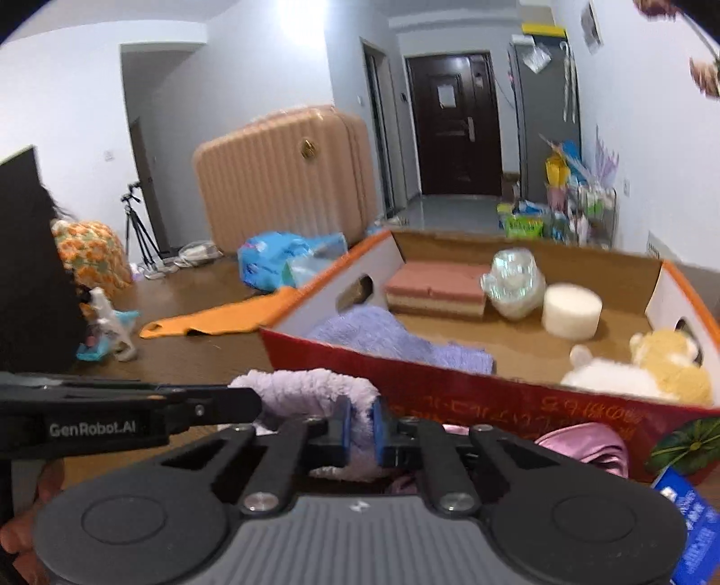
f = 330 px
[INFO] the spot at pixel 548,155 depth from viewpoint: 2.191 meters
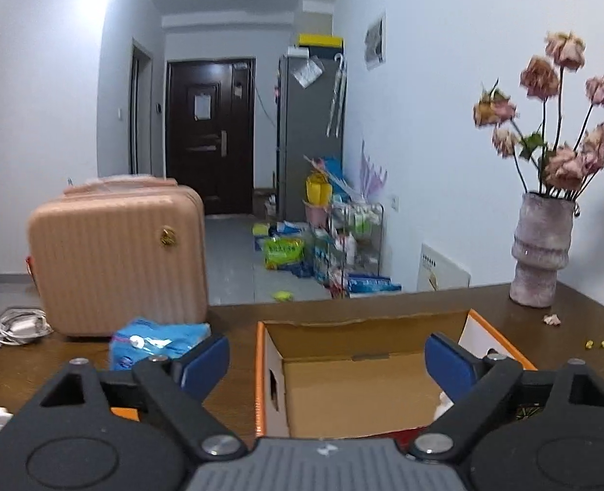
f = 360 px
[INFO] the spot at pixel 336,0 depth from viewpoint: 3.032 meters
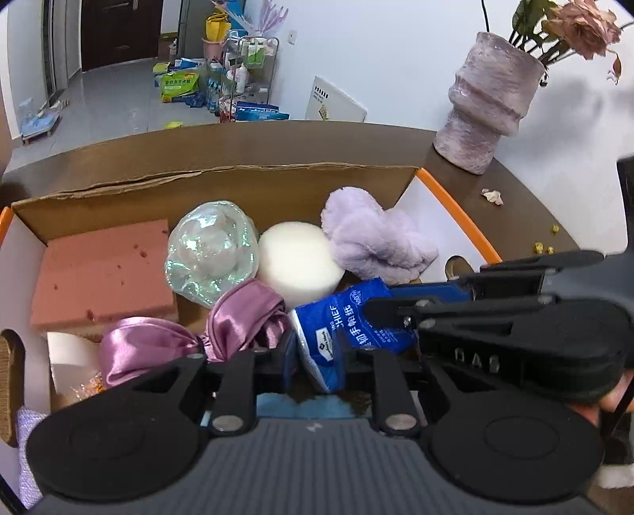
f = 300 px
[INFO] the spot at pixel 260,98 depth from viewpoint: 1.620 meters
